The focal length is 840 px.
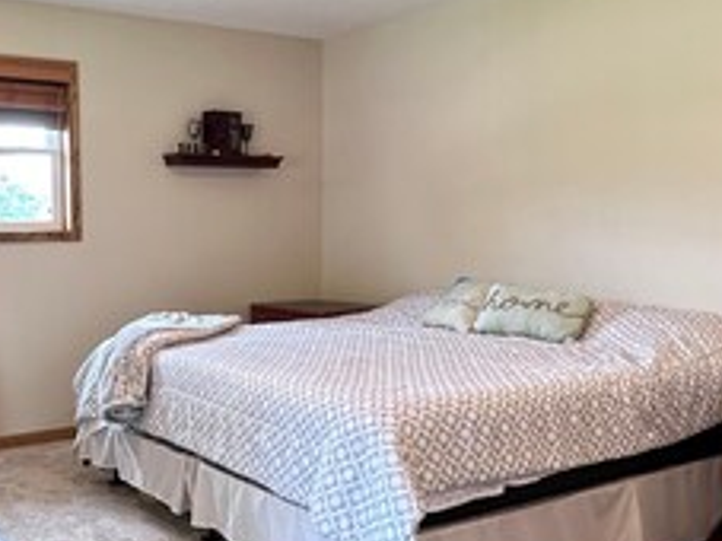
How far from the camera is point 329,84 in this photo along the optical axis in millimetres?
5602

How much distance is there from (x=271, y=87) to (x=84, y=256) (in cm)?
169

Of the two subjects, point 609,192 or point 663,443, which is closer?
point 663,443

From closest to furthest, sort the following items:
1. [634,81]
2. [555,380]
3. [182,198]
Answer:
[555,380] < [634,81] < [182,198]

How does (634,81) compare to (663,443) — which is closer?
(663,443)

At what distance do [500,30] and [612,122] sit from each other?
804mm

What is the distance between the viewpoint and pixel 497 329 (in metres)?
3.84

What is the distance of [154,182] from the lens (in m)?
4.82

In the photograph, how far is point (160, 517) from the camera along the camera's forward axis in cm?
335

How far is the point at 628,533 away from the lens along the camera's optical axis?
9.81 feet

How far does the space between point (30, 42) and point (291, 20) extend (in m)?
1.59

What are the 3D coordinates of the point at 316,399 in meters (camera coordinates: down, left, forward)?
(0.40, 0.15, 2.58)

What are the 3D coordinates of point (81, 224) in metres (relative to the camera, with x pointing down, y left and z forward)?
(-0.26, 1.58, 4.49)

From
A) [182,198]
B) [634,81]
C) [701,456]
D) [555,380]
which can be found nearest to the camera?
[555,380]

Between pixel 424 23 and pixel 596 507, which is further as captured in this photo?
pixel 424 23

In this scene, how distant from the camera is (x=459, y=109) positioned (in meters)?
4.81

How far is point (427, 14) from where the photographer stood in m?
4.96

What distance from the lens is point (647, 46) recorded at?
407 cm

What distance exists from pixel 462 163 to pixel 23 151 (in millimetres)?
2404

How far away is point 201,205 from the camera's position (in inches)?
200

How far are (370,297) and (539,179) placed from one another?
53.8 inches

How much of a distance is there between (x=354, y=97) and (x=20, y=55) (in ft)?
6.93

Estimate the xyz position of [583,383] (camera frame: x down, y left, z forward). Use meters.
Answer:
(0.37, -0.68, 2.93)
